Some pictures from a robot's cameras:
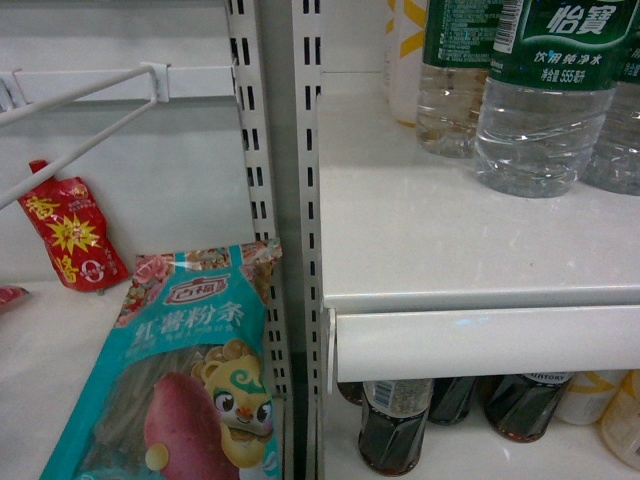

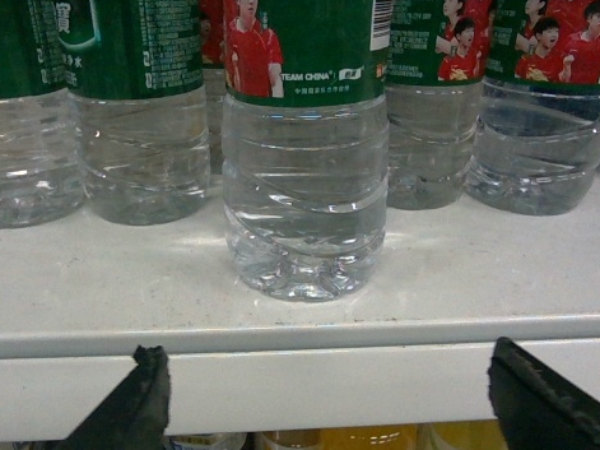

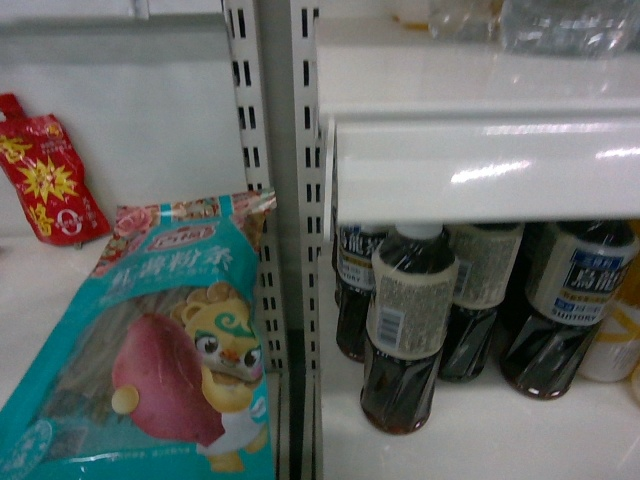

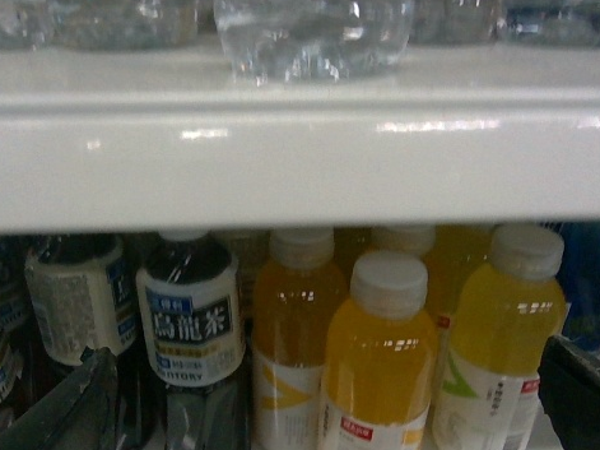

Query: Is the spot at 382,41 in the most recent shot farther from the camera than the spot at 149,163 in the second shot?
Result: No.
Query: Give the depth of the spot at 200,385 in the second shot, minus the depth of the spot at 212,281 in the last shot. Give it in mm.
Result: -115 mm.
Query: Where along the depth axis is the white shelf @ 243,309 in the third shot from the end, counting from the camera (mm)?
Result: Roughly 189 mm.
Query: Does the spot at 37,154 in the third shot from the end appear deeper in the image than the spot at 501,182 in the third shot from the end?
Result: No.
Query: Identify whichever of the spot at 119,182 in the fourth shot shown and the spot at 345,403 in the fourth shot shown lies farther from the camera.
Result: The spot at 345,403 in the fourth shot shown.
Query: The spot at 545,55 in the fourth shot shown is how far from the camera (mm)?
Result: Roughly 212 mm.
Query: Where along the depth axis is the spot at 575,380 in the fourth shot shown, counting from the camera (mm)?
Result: Roughly 90 mm.
